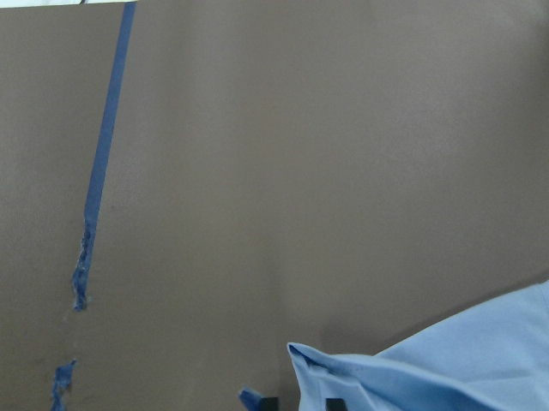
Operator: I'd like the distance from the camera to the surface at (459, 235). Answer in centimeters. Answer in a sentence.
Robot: Measured from the camera, the surface at (459, 235) is 24.2 cm away.
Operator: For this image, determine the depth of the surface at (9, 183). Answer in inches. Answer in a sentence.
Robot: The depth of the surface at (9, 183) is 10.8 in.
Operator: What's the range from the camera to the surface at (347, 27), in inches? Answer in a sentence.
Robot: Measured from the camera, the surface at (347, 27) is 12.3 in away.
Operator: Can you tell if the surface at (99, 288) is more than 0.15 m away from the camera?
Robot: yes
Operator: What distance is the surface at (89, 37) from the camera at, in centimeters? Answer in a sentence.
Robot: Measured from the camera, the surface at (89, 37) is 32.3 cm away.
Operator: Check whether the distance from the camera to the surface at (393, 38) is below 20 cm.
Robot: no
